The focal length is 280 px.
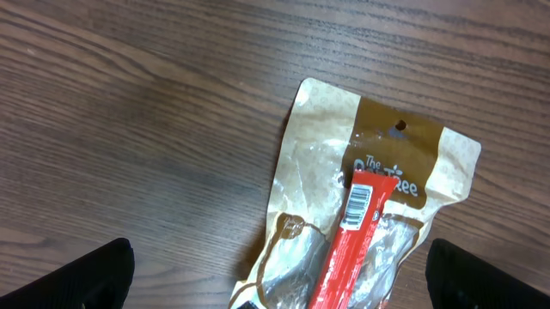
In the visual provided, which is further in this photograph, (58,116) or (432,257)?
(58,116)

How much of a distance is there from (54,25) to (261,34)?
0.130m

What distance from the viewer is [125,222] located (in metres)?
0.220

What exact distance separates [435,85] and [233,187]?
168mm

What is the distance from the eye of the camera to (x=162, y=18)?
176 millimetres

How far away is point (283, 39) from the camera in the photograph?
0.185 m

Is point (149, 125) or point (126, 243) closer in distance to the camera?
point (126, 243)

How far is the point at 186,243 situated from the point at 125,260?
0.146 meters

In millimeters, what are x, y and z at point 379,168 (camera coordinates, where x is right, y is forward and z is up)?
(73, 197, -9)

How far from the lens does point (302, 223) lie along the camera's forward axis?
0.216 m

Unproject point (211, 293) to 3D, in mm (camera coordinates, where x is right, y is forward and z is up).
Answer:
(-58, 248, -123)

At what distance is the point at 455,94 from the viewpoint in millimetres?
206

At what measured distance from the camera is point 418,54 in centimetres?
19.5

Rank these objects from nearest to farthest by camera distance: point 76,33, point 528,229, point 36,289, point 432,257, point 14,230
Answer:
point 36,289, point 432,257, point 76,33, point 14,230, point 528,229

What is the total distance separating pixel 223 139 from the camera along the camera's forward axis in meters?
0.204

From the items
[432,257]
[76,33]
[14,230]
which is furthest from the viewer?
[14,230]

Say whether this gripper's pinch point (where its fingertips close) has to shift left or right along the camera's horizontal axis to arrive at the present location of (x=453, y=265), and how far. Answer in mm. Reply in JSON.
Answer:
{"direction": "right", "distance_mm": 48}

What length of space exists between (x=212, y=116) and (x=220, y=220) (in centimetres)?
8.4

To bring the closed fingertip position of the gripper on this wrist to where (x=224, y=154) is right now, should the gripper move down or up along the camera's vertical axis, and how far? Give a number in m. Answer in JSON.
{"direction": "up", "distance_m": 0.034}

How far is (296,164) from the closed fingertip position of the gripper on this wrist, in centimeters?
11.8

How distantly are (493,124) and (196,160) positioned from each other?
23.1cm

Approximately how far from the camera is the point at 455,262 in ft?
0.245

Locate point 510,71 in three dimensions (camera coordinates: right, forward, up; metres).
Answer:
(0.172, 0.203, 0.062)

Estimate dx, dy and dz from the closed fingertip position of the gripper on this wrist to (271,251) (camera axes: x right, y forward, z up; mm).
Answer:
(-3, 124, -41)

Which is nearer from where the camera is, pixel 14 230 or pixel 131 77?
pixel 131 77

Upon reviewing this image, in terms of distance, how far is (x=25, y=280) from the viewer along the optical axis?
23.2 centimetres

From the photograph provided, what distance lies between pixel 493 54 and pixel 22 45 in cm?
31.7
